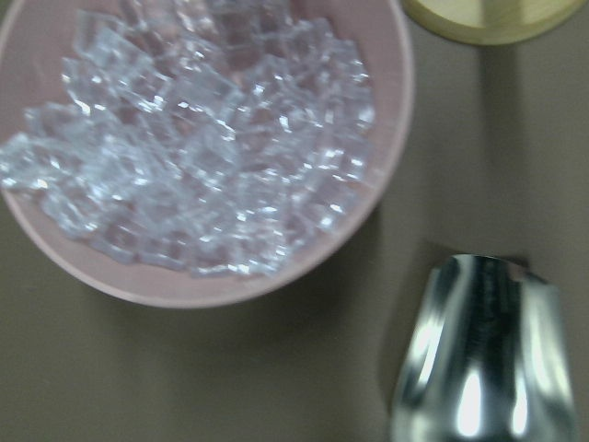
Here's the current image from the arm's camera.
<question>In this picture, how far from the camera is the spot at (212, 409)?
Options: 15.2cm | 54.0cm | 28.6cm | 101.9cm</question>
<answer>28.6cm</answer>
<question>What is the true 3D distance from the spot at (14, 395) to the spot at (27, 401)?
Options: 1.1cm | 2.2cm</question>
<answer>1.1cm</answer>
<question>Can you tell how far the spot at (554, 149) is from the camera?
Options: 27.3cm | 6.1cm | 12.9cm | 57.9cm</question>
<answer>27.3cm</answer>
